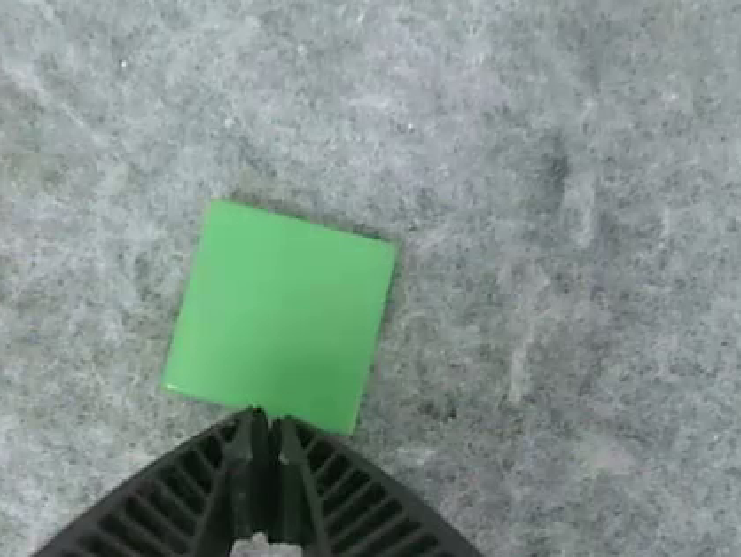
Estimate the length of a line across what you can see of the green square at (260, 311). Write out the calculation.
Physical span ~ 3.6 cm
Opposite edges: (183, 292), (377, 341)
Span in the image = sqrt((377 - 183)**2 + (341 - 292)**2) = 200 px
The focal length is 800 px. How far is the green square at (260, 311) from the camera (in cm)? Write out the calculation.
Depth = focal length * physical span / span in the image = 800 * 3.6 / 200 = 14.4 cm
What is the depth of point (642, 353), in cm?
16.0
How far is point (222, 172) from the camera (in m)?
0.149
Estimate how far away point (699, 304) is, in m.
0.162
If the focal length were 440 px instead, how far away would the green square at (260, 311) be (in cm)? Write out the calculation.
Depth = focal length * physical span / span in the image = 440 * 3.6 / 200 = 7.9 cm
